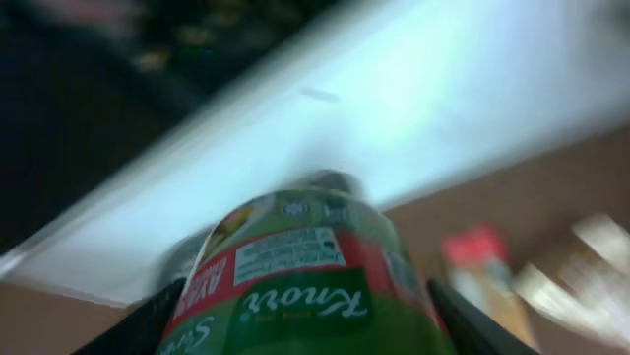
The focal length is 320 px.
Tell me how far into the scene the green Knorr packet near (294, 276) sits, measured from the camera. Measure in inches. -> around 2.4 inches
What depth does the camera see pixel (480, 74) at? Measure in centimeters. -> around 48.8 centimeters
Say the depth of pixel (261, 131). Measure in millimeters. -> around 543 millimeters
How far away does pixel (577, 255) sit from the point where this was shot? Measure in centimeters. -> around 44.4 centimeters
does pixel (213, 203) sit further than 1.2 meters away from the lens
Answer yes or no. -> no
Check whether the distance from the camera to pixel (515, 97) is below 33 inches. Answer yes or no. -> yes
